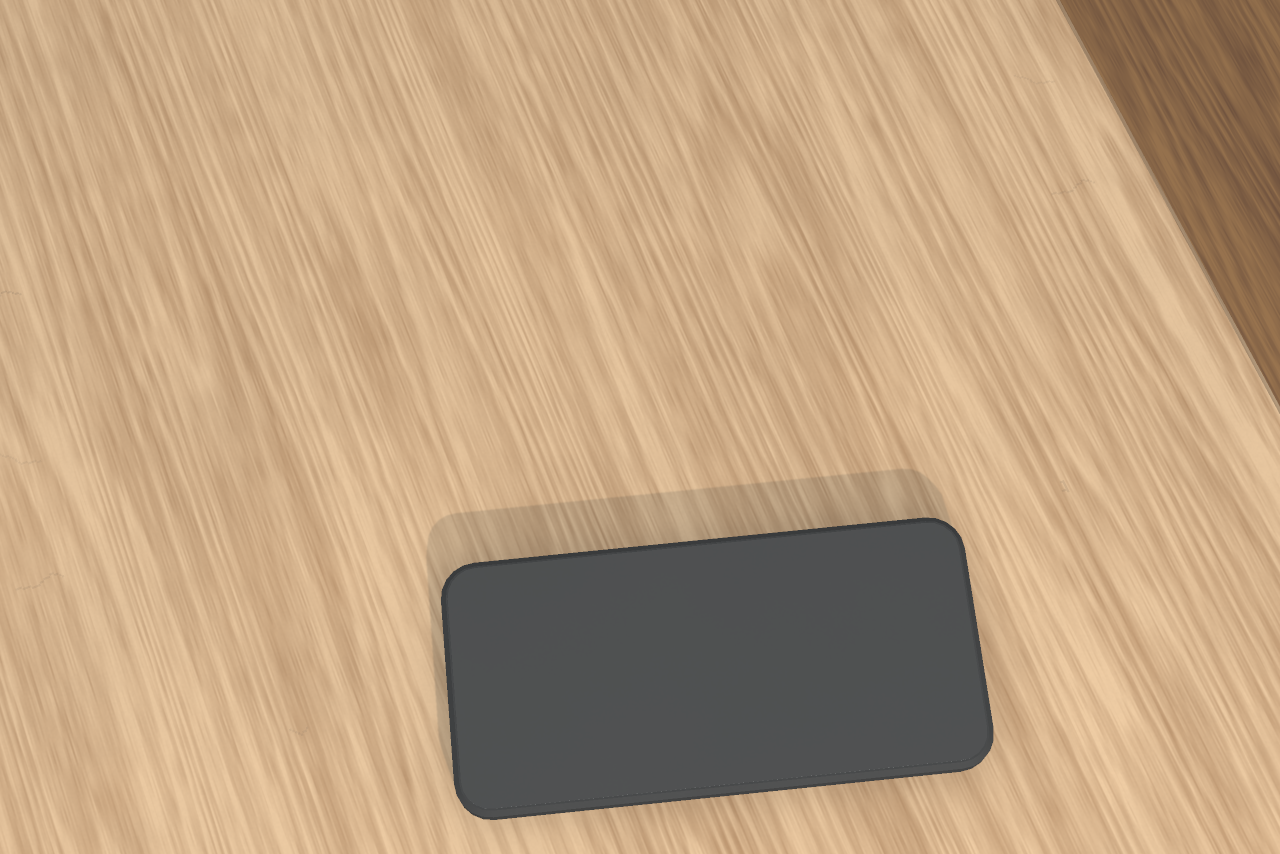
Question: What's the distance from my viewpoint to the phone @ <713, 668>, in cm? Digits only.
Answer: 54.2

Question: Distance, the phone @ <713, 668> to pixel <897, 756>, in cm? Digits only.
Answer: 5.4

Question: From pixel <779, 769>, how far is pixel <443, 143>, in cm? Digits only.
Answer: 21.0

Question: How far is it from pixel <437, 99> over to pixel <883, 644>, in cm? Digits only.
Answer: 21.0

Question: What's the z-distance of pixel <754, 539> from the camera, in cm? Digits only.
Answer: 55.4

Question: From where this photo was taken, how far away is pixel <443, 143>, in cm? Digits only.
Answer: 60.3

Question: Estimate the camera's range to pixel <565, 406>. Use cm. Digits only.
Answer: 57.5

